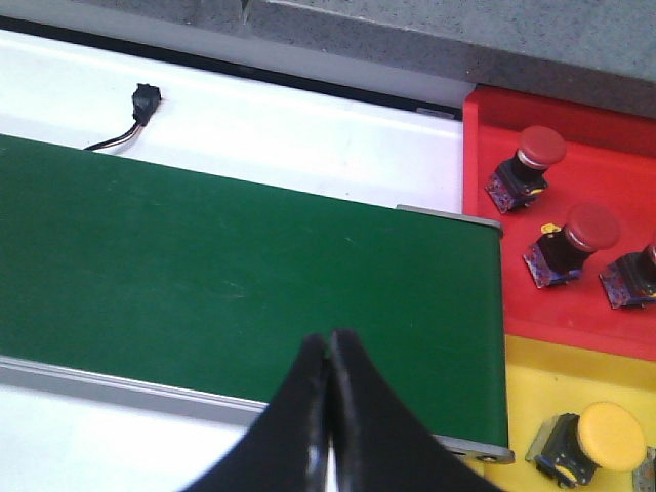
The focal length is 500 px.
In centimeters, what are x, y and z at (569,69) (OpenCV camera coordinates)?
(20.6, -13.9, 43.0)

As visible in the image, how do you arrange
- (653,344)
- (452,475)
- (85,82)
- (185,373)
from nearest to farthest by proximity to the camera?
1. (452,475)
2. (185,373)
3. (653,344)
4. (85,82)

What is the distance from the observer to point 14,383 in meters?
0.323

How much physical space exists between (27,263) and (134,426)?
12.3 cm

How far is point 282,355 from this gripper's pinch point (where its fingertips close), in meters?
0.186

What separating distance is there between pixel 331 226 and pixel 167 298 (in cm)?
11.6

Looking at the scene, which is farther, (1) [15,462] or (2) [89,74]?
(2) [89,74]

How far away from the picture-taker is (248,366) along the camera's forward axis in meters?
0.290

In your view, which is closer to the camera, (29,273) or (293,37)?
(29,273)

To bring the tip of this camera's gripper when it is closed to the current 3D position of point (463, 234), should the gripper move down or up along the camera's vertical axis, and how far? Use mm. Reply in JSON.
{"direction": "up", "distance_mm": 32}

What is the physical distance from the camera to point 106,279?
0.308m

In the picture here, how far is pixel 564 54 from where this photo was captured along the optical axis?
0.430 meters

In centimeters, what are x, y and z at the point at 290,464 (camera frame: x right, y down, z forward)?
(-0.4, 3.0, 6.5)

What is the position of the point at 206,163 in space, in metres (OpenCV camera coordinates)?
(-0.105, -0.063, 0.448)

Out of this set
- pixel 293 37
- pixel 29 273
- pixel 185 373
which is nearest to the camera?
pixel 185 373

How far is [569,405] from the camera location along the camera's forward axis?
36.7 cm

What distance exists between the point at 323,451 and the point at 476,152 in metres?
0.413

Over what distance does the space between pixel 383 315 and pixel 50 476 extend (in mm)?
226

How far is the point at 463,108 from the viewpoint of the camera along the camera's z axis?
479 mm

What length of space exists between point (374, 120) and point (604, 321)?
267 mm

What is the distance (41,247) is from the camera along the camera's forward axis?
314mm

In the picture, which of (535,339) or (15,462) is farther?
(535,339)

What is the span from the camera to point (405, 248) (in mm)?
342

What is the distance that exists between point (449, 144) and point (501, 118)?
0.056 m

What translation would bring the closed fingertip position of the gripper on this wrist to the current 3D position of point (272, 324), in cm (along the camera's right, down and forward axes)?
(-3.5, 2.3, 18.9)

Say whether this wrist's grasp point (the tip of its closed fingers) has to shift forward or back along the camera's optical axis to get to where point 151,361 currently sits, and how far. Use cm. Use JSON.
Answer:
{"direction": "forward", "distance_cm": 16.9}

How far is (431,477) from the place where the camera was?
2.43 inches
